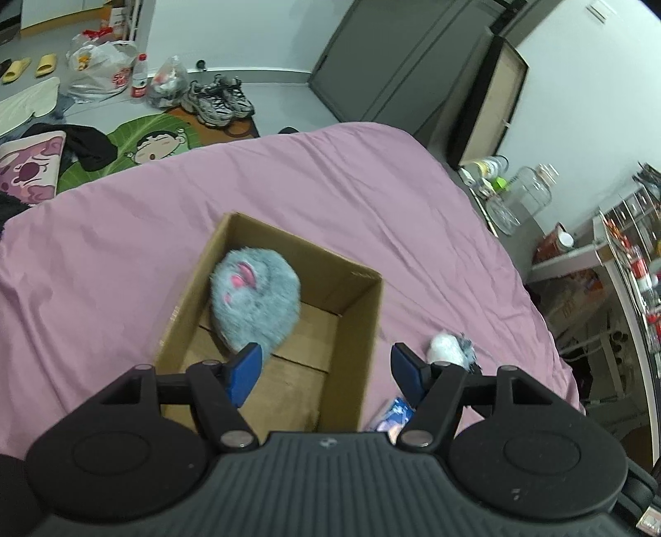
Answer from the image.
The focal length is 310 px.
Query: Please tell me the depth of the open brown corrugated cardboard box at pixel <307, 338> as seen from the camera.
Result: I'd say 30.8 centimetres.
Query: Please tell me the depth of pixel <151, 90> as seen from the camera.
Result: I'd say 85.0 centimetres.
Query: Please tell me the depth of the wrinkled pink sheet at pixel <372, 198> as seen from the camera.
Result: I'd say 45.8 centimetres.
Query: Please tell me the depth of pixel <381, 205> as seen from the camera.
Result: I'd say 45.9 centimetres.
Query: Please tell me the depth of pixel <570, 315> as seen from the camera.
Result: I'd say 73.2 centimetres.
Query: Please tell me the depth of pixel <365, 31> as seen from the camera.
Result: I'd say 106.7 centimetres.
